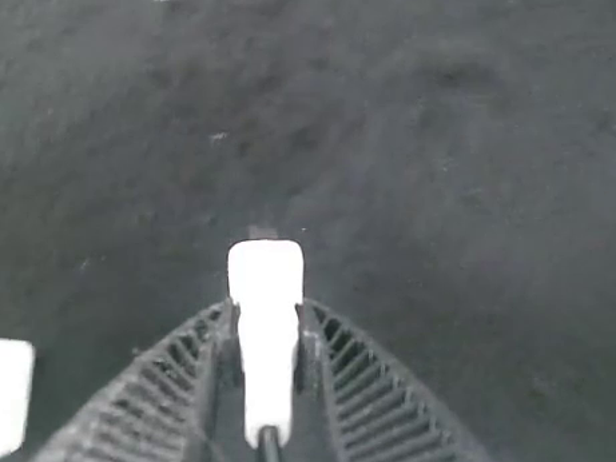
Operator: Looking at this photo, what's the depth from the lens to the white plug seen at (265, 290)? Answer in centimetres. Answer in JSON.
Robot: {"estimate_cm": 12.4}
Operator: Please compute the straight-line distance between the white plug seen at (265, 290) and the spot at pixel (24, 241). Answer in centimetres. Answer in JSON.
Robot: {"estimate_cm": 9.1}
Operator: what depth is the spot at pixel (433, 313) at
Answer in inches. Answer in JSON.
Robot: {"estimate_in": 6.6}
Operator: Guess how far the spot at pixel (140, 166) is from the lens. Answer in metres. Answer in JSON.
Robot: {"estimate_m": 0.178}
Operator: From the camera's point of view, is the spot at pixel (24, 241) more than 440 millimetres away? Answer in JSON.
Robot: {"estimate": false}
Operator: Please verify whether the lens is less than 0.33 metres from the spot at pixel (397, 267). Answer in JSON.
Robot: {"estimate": true}
